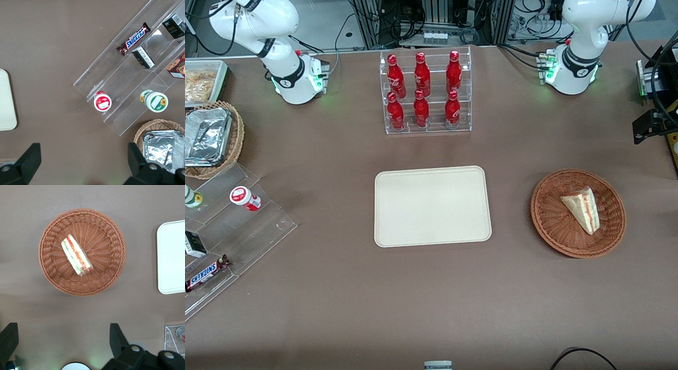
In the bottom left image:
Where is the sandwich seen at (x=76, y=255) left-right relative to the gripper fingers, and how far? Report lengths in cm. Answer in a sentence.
To be in line with the sandwich seen at (x=76, y=255), the fingertips should slide 1.1 cm to the right.
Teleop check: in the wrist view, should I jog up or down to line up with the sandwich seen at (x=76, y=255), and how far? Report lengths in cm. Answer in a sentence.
Aligning the fingers with the sandwich seen at (x=76, y=255), as seen in the wrist camera, takes a vertical move of 6.0 cm up.
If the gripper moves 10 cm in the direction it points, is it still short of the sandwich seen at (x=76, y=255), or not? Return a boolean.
True
